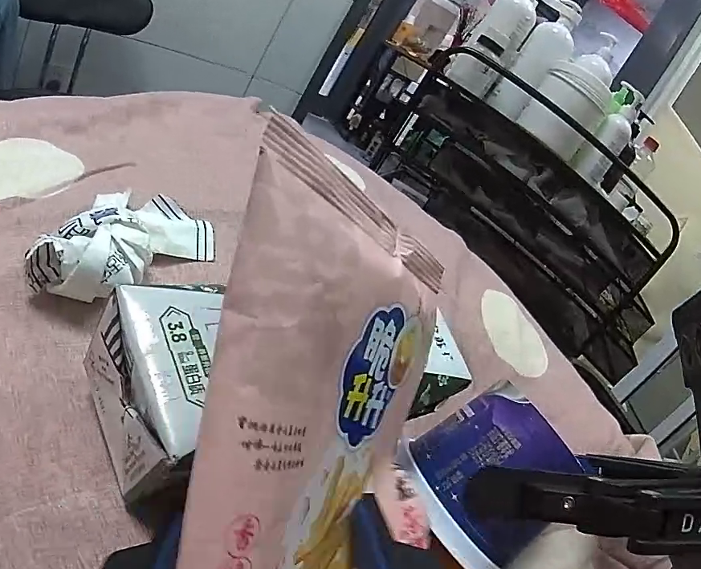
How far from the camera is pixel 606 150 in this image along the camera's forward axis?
2.217 feet

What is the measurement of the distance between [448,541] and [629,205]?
2.716 feet

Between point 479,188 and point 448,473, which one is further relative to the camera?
point 479,188

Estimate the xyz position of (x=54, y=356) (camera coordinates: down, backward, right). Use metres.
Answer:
(0.021, -0.142, -0.098)

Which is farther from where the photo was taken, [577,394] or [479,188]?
[479,188]

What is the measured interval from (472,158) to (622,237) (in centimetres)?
27.8

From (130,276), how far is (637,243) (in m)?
0.784

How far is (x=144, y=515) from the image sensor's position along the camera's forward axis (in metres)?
0.119

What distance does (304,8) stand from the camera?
110.3 cm

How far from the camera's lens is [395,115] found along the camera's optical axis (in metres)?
0.763

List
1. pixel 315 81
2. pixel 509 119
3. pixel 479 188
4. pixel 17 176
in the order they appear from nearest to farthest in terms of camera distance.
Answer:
pixel 17 176 < pixel 509 119 < pixel 479 188 < pixel 315 81

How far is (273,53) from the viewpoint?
1.157 metres

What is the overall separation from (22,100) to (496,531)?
1.152ft

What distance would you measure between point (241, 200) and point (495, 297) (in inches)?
7.57

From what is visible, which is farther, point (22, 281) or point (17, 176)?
point (17, 176)

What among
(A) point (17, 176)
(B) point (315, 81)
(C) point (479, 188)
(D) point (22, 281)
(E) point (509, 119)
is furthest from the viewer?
(B) point (315, 81)

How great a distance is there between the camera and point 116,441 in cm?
12.3

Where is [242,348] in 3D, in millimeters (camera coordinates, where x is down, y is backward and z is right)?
(9, -71, -16)

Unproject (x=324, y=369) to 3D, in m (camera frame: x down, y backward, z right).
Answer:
(0.015, -0.085, -0.005)

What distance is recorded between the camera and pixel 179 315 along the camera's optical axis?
0.127 m

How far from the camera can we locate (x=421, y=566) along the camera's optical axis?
0.084 m

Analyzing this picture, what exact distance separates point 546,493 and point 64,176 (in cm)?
25.0

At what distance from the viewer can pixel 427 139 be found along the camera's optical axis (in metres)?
0.802
